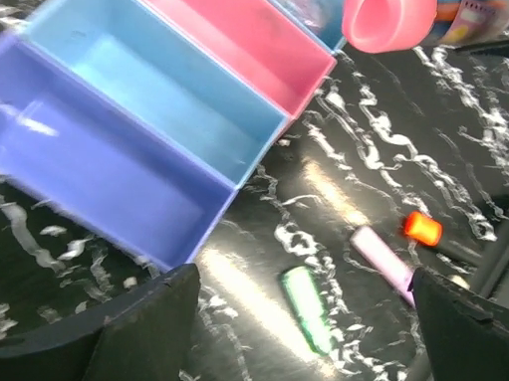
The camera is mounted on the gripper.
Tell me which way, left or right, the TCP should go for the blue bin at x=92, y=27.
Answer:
left
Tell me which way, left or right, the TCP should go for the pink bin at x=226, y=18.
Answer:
left
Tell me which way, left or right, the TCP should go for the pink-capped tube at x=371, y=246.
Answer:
right
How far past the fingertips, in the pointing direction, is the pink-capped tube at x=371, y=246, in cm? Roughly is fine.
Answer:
16 cm
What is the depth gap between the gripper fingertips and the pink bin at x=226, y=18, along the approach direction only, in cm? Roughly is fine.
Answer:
29 cm
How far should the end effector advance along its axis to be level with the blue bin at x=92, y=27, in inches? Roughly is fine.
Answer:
9 in
